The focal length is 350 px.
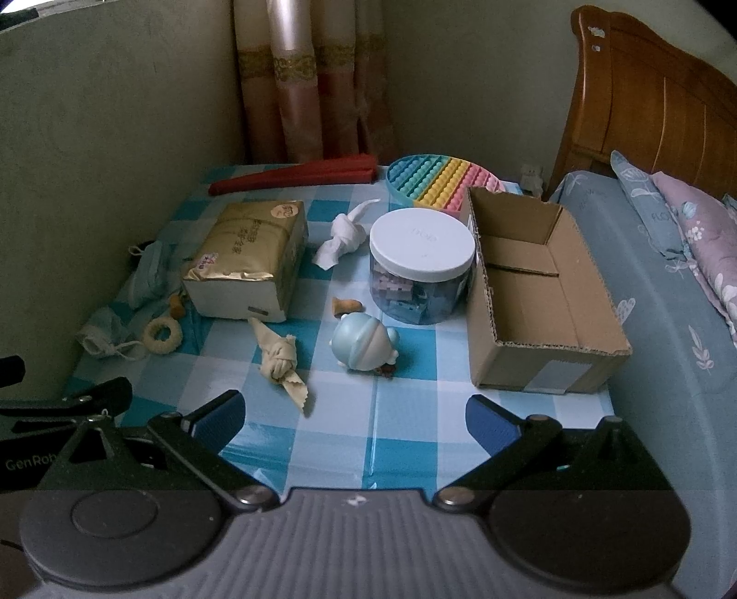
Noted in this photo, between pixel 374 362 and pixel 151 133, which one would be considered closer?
pixel 374 362

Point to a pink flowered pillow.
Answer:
[696, 240]

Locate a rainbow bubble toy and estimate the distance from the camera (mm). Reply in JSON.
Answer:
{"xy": [442, 180], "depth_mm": 495}

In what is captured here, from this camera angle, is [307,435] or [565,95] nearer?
[307,435]

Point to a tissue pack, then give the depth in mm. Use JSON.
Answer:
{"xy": [249, 258], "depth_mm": 293}

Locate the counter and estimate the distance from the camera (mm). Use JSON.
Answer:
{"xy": [415, 424], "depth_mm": 255}

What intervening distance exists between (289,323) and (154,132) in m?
0.350

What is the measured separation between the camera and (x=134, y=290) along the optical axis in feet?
1.079

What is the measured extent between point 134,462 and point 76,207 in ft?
1.183

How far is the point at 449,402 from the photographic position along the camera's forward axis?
0.873 feet

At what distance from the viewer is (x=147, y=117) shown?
34.5cm

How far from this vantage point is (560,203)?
3.073ft

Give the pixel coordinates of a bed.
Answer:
[668, 323]

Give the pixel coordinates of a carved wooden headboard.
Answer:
(645, 102)

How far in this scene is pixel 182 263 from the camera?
1.256 feet

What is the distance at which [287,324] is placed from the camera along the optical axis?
32.1 centimetres

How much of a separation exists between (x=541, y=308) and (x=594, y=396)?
0.112 metres

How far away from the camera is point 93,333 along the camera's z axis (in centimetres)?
26.8

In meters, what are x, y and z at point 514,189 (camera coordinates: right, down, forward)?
(0.264, -0.216, 0.513)

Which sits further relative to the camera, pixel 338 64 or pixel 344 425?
pixel 338 64

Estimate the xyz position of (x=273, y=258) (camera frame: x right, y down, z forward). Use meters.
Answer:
(-0.075, -0.051, 0.293)

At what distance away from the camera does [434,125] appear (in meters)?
1.041

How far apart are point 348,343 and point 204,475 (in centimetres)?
20.1
